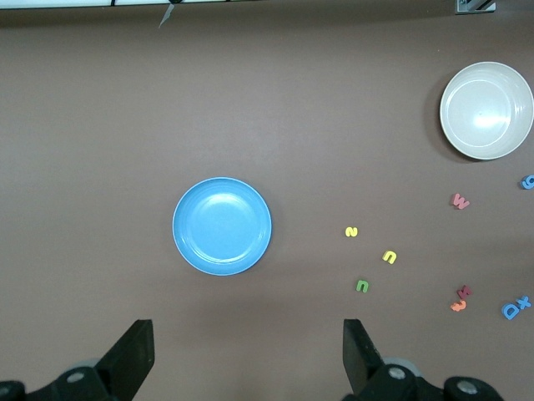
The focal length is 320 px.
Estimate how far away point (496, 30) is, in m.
0.669
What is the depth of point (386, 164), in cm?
67.6
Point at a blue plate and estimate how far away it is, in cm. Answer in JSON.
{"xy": [221, 220], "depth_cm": 66.5}
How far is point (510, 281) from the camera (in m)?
0.699
